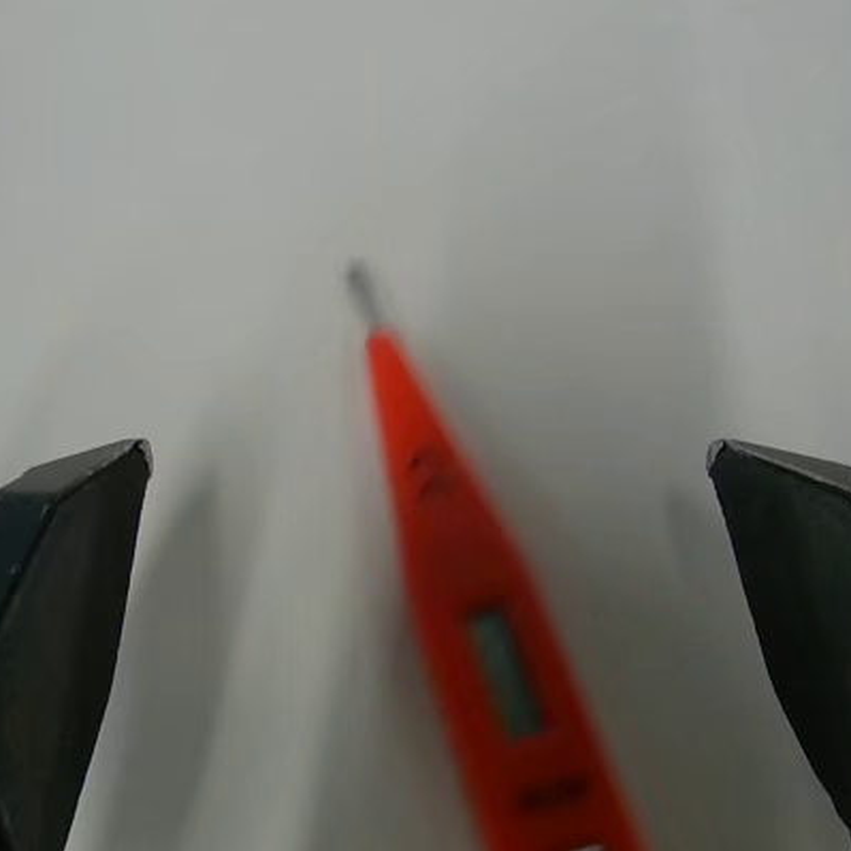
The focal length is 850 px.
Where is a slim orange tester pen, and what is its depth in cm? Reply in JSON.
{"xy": [483, 638], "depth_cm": 10.6}
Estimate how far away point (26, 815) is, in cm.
6.6
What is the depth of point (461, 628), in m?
0.107
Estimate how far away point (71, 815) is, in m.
0.076
